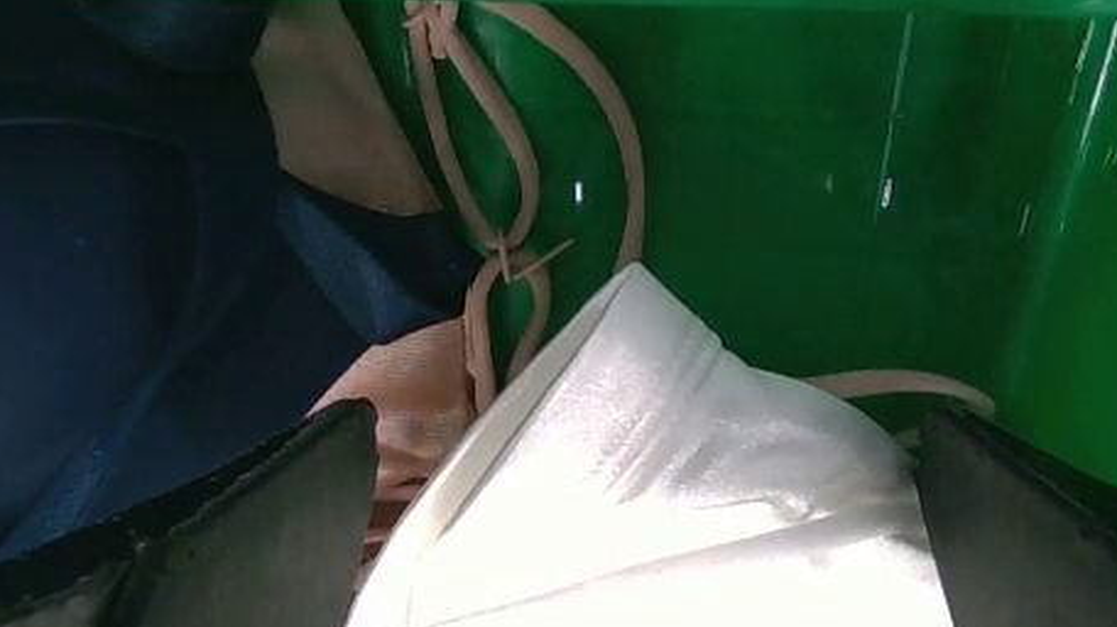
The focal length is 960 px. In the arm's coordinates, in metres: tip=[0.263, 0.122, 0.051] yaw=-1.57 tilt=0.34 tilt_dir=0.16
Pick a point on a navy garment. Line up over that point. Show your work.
Navy garment: at (106, 302)
Spot straight below the gripper: (640, 426)
Error right in the picture: about -0.072 m
Error up in the picture: about 0.026 m
Picture right, in the arm's axes = (cos(yaw), sin(yaw)) = (cos(-1.57), sin(-1.57)) = (0.001, -1.000)
Picture up, in the arm's axes = (-sin(yaw), cos(yaw)) = (1.000, 0.001)
Move = error right * picture right + error up * picture up = -0.072 * (0.001, -1.000) + 0.026 * (1.000, 0.001) = (0.026, 0.072) m
New position = tip + move = (0.263, 0.122) + (0.026, 0.072) = (0.289, 0.194) m
Length of the move = sqrt(0.026^2 + 0.072^2) = 0.077 m
Lined up before the move (within 0.02 m)? 0.077 >= 0.02, so no
